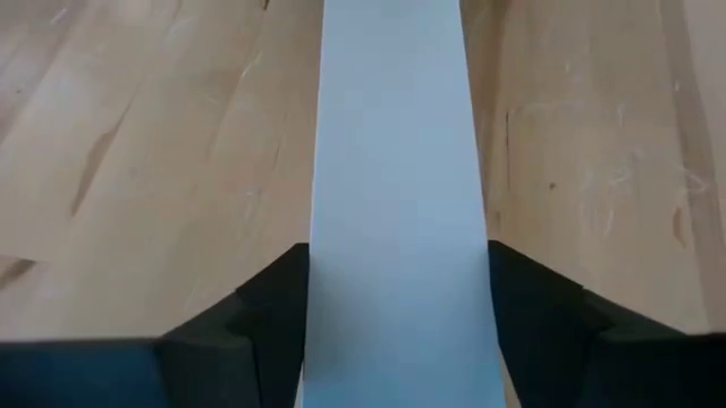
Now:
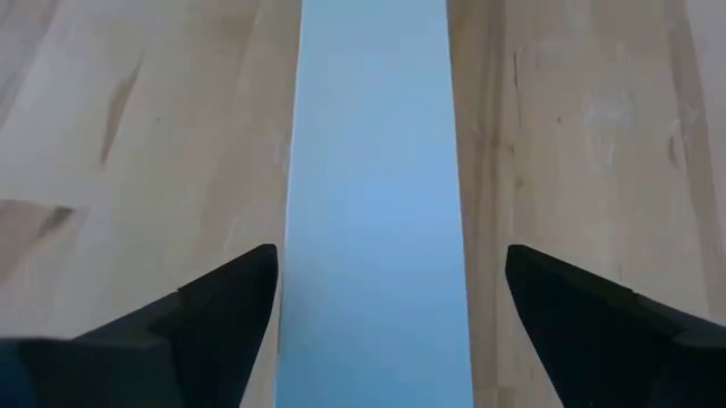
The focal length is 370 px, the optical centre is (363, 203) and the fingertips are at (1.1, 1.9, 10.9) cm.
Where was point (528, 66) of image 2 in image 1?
[520, 127]
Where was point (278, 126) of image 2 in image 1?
[256, 180]
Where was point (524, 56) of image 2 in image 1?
[517, 116]
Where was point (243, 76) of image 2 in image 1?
[224, 129]
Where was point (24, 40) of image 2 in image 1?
[19, 93]
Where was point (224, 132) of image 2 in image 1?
[198, 185]
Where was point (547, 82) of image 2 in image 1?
[541, 145]
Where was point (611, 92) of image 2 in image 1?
[610, 159]
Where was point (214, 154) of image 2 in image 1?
[186, 209]
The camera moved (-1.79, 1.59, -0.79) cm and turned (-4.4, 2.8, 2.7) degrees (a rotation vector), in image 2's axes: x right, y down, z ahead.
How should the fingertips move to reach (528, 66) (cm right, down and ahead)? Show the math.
Match in image 1: (520, 127)
Lens distortion: small
Corrected for the turn = (520, 127) rotated by (4.4, -2.8, -2.7) degrees = (498, 92)
Parallax in x = 498 - 528 = -30 px
Pixels from centre = 498 - 363 = 135 px
Depth = (focal length · move right - pixels from centre · move ahead) / parallax = (370 · (-1.79) - 135 · (-0.79)) / (-30) = (-662.3 - (-106.65)) / (-30) = -555.65 / (-30) = 18.5 cm
Right of the camera ≈ 8.3 cm
Down from the camera ≈ -7.0 cm
From the fingertips = (right, down, depth) - fingertips = (8.3, -7.0, 18.5) - (1.1, 1.9, 10.9) = (7.2, -8.9, 7.6) cm
Is that point where the fingertips would close? no
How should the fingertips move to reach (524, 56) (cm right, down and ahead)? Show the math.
Match in image 1: (517, 116)
Lens distortion: small
Corrected for the turn = (517, 116) rotated by (4.4, -2.8, -2.7) degrees = (494, 81)
Parallax in x = 494 - 524 = -30 px
Pixels from centre = 494 - 363 = 131 px
Depth = (focal length · move right - pixels from centre · move ahead) / parallax = (370 · (-1.79) - 131 · (-0.79)) / (-30) = (-662.3 - (-103.49)) / (-30) = -558.81 / (-30) = 18.6 cm
Right of the camera ≈ 8.2 cm
Down from the camera ≈ -7.5 cm
From the fingertips = (right, down, depth) - fingertips = (8.2, -7.5, 18.6) - (1.1, 1.9, 10.9) = (7.1, -9.4, 7.7) cm
Is that point where the fingertips would close? no
